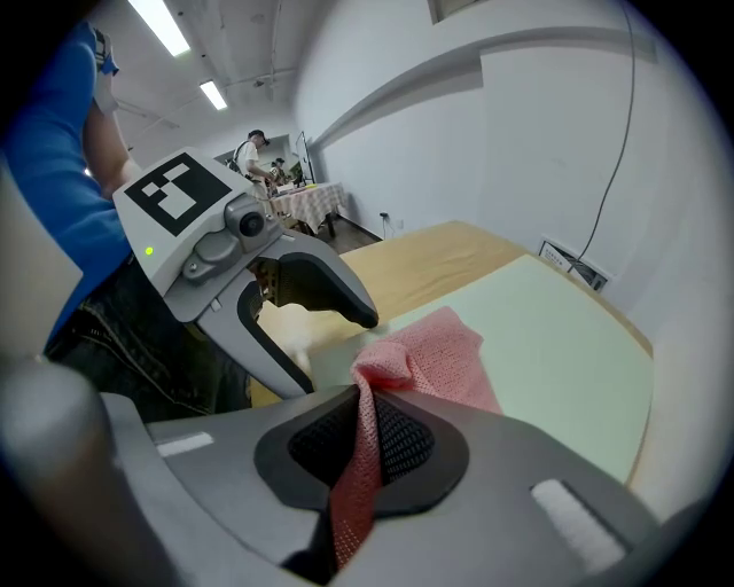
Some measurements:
Query: In terms of distance from the camera, by what margin does the cloth located at (442, 357) exceed the point at (218, 279)?
Result: 2.8 cm
Query: In terms of distance from the camera, by what margin does the point at (412, 222) exceed the point at (288, 267)?
Result: 122.3 cm
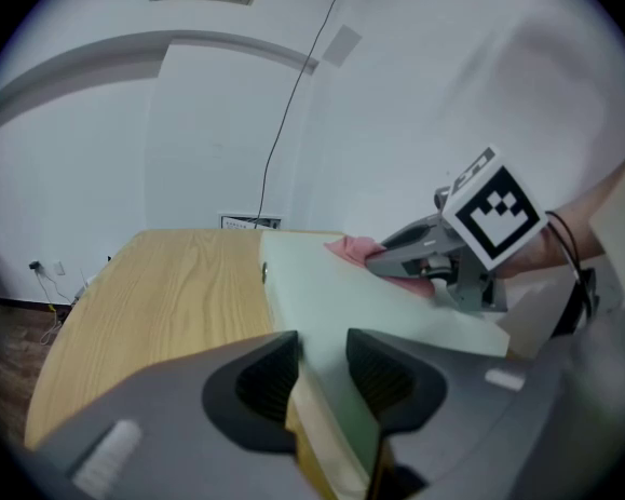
Query: In terms of distance from the camera, by what margin does the point at (337, 207) exceed the point at (236, 364)?
Result: 55.3 cm
